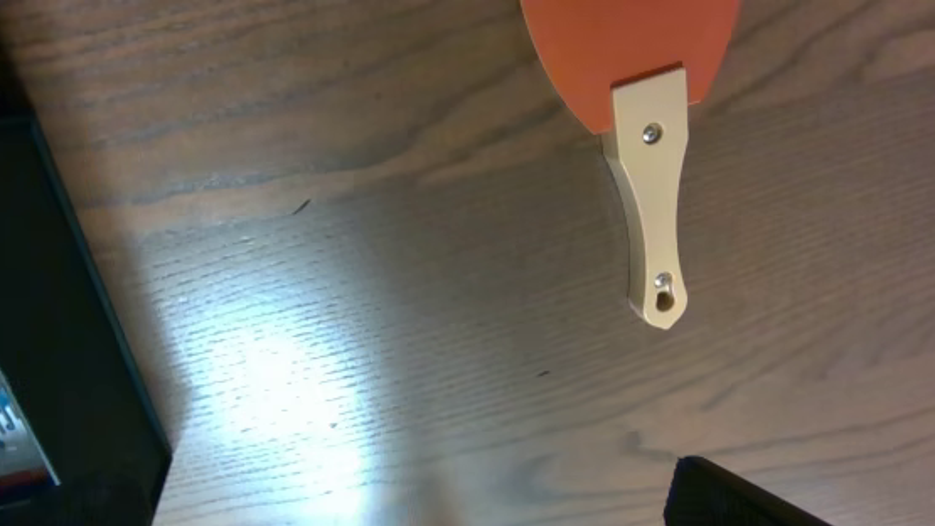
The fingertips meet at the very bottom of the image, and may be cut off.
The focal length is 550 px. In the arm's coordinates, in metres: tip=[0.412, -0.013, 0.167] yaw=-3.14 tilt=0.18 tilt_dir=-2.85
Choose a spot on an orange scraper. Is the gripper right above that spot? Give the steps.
Orange scraper: pixel (630, 51)
Spot straight below the gripper: (341, 236)
Offset right in the image ≈ 0.123 m
Offset up in the image ≈ 0.081 m
Image right, in the arm's axes = (cos(yaw), sin(yaw)) = (cos(-3.14), sin(-3.14)) = (-1.000, -0.002)
Image up, in the arm's axes = (-sin(yaw), cos(yaw)) = (0.002, -1.000)
Move = offset right · image right + offset up · image up = 0.123 · (-1.000, -0.002) + 0.081 · (0.002, -1.000) = (-0.123, -0.081) m
Target = tip + move = (0.412, -0.013) + (-0.123, -0.081) = (0.289, -0.094) m
Length of the move = √((-0.123)² + (-0.081)²) = 0.147 m
Lined up (within 0.02 m)? 0.147 ≥ 0.02, so no
